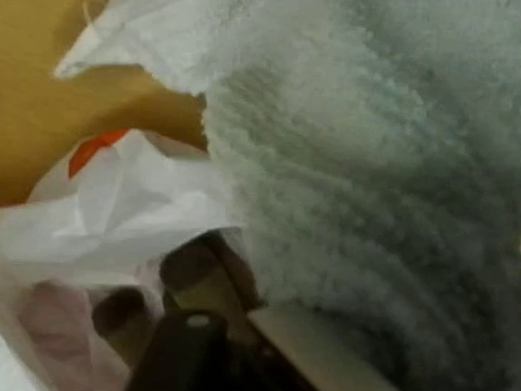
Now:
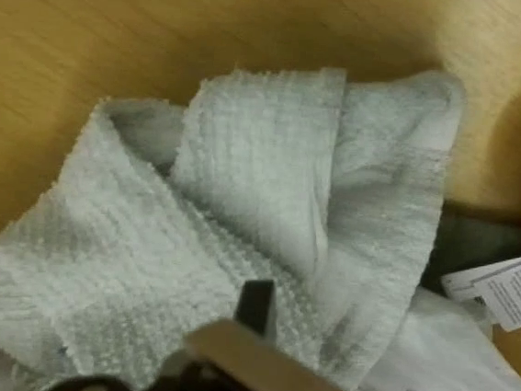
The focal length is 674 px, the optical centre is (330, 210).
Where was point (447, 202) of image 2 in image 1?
hidden
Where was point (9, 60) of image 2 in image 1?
[63, 33]
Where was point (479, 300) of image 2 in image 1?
hidden
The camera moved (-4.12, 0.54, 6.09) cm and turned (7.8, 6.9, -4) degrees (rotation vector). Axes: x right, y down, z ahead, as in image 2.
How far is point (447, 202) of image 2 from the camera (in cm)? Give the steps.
In image 1: hidden, so can't triangulate
Estimated depth ≈ 28.9 cm
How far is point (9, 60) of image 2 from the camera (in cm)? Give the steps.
In image 1: (63, 33)
Lens distortion: small
With the camera's turn undone = (63, 33) rotated by (-7.8, -6.9, 4) degrees = (-16, 100)
Disparity in y = 100 - 60 = 40 px
Pixels from centre = 100 - 210 = -110 px
Depth = (focal length * move down - pixels from centre * move ahead) / disparity = (674 * 0.54 - (-110) * 6.09) / 40 = (363.96 - (-669.9)) / 40 = 1033.86 / 40 = 25.8 cm
